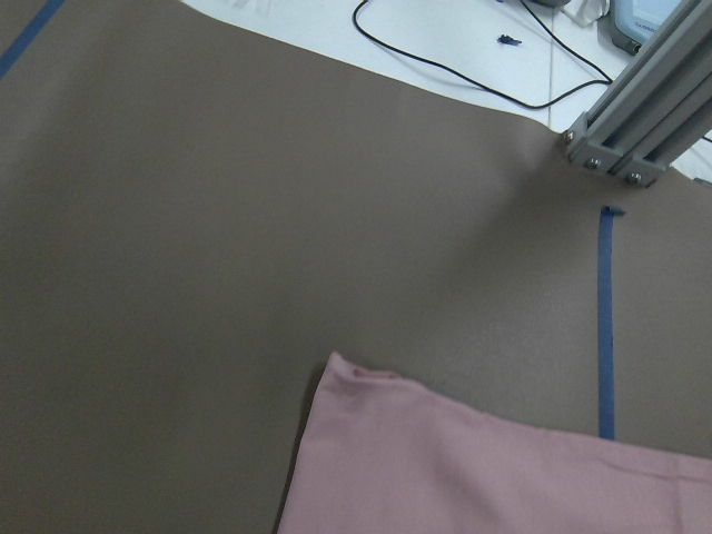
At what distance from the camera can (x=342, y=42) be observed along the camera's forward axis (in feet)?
1.768

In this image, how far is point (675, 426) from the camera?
0.972 feet

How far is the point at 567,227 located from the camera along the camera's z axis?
1.142ft

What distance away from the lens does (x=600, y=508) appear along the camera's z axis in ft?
0.871

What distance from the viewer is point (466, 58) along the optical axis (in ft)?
1.869

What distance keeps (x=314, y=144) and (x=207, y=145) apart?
0.066 meters

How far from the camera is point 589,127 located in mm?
352

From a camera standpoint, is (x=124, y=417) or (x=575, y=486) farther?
(x=575, y=486)

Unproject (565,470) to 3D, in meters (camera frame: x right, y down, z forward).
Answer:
(0.110, 0.105, 0.271)

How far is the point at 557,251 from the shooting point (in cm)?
33.7

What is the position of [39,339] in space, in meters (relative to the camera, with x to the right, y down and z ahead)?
(-0.150, 0.033, 0.245)

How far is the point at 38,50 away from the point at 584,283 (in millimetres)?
373

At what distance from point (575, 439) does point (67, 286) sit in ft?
0.909

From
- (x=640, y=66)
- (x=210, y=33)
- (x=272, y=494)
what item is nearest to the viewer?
(x=272, y=494)

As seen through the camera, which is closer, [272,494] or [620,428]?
[272,494]

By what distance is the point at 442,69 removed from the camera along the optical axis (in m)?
0.554

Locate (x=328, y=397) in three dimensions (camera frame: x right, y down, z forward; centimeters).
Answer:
(-1.4, 6.5, 26.2)

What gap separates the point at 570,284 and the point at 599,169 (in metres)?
0.100

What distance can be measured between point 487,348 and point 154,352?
178 mm

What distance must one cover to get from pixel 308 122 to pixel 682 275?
272 millimetres

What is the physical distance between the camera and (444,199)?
0.336m

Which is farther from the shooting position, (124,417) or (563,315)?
(563,315)

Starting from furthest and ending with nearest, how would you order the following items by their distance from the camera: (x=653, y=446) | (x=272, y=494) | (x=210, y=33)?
1. (x=210, y=33)
2. (x=653, y=446)
3. (x=272, y=494)
